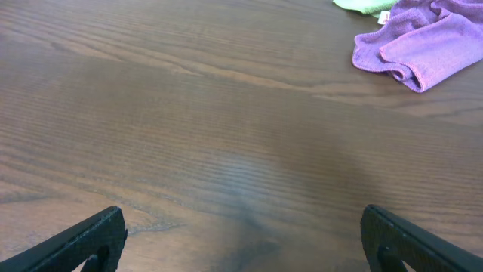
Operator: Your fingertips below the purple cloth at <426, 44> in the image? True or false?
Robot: true
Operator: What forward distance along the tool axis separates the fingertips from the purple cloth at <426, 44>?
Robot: approximately 0.308 meters
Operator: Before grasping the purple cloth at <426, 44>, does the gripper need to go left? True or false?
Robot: false
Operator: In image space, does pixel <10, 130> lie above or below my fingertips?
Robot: above
